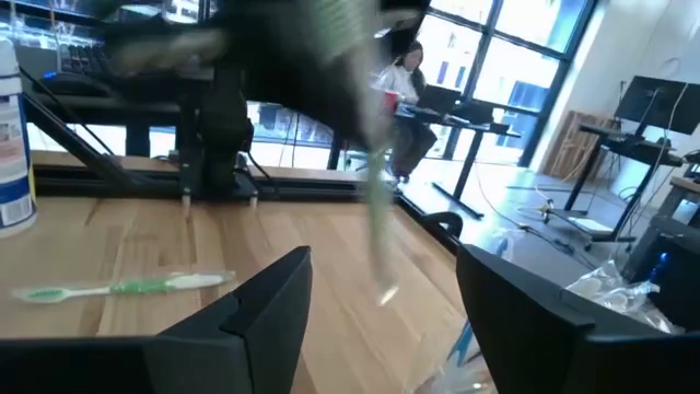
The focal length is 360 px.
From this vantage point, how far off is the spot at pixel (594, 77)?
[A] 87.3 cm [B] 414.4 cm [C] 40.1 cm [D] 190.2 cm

B

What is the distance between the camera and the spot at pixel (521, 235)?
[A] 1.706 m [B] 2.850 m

B

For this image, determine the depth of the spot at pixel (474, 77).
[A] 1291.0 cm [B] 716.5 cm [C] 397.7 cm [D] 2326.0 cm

C

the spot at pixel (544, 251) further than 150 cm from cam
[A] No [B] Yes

B

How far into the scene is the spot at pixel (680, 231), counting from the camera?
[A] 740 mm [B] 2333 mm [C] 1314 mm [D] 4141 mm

B

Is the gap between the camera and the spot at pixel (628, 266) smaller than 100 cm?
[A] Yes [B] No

B

